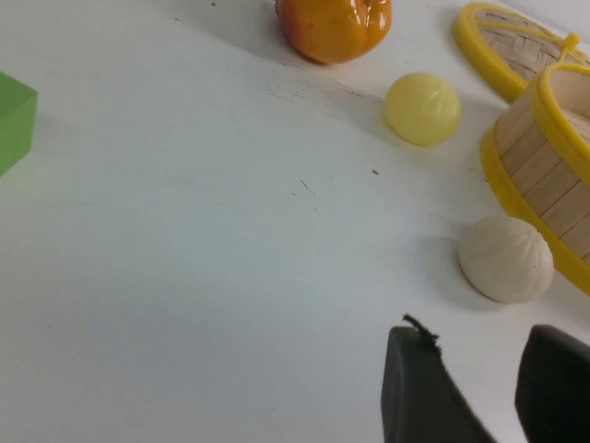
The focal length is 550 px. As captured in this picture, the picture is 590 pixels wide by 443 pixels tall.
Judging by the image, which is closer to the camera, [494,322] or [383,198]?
[494,322]

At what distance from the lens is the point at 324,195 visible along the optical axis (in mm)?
324

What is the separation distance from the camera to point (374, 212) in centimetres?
33.4

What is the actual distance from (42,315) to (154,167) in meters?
0.10

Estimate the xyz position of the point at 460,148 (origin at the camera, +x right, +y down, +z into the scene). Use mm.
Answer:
(126, -56, 436)

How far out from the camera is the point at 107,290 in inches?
8.69

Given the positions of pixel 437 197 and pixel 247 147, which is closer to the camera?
pixel 247 147

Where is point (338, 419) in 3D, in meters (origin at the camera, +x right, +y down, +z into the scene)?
(0.018, 0.081, 0.229)

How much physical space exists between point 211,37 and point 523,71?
32.5 centimetres

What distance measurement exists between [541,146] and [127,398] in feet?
1.03

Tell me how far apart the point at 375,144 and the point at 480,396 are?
0.18m

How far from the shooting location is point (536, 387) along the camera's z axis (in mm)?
109

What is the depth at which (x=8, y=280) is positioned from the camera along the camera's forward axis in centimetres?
20.6

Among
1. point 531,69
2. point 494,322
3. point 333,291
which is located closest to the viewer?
point 333,291

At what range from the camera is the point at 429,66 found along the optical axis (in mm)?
517

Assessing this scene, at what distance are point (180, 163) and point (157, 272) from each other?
0.07 meters

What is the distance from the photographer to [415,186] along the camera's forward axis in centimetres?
37.2

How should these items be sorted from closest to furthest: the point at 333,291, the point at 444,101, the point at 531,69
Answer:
the point at 333,291 → the point at 444,101 → the point at 531,69

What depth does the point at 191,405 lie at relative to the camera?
20.5 centimetres

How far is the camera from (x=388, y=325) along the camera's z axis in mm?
277

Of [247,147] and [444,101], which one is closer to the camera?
[247,147]

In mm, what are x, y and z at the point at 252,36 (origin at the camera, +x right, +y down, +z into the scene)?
(-32, -136, 410)

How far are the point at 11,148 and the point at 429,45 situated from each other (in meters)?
0.43
